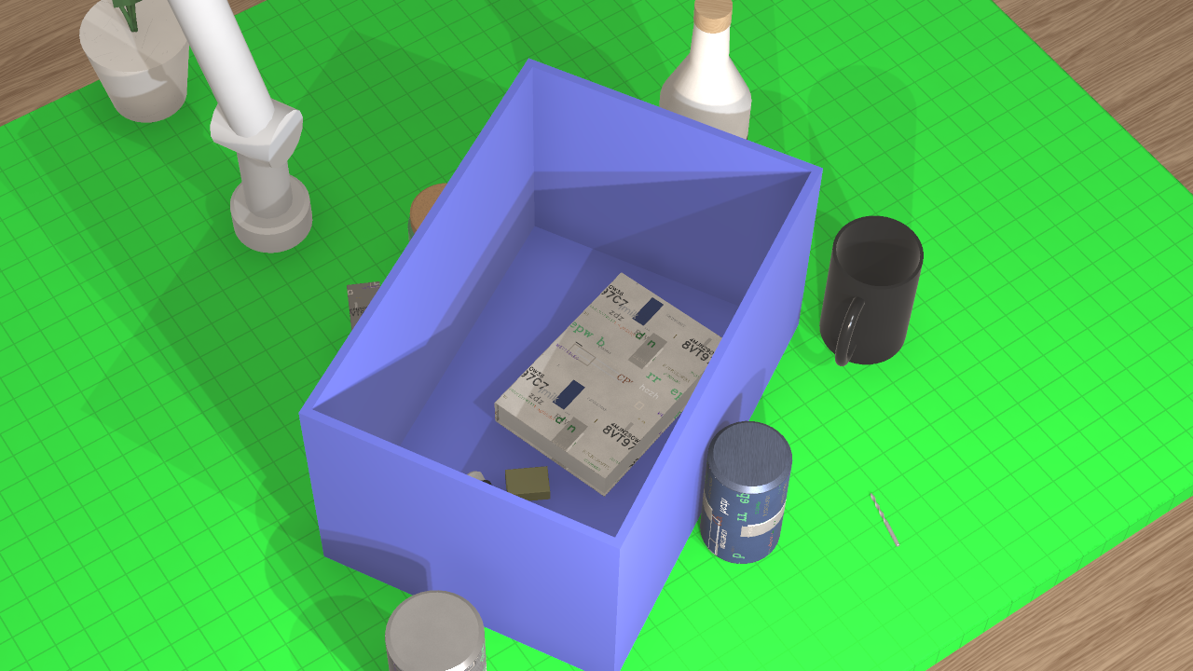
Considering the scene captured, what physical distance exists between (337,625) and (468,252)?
12.75 inches

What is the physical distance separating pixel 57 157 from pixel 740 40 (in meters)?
0.646

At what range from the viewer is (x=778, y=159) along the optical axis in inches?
71.26

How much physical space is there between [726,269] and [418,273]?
30.5cm

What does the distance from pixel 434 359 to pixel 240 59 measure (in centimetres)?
29.9

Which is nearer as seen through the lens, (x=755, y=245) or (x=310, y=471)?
(x=310, y=471)

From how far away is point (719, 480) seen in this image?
176.1cm

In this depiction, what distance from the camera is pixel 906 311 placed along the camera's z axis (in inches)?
75.59

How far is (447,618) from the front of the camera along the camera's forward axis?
66.98 inches

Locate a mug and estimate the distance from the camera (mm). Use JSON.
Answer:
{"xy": [867, 309], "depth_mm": 1897}

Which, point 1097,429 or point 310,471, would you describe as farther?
point 1097,429

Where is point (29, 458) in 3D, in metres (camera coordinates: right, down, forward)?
(-0.473, 0.103, 1.900)

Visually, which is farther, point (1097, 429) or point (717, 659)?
point (1097, 429)

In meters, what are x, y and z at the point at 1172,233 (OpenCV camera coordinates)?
(0.517, -0.092, 2.049)

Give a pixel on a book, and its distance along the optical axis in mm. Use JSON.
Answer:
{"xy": [609, 384], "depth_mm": 1911}

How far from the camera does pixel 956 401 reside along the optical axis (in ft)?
6.383

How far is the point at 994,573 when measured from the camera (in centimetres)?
185.3

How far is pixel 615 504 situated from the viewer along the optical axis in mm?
1881

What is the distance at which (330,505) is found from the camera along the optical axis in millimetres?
1771
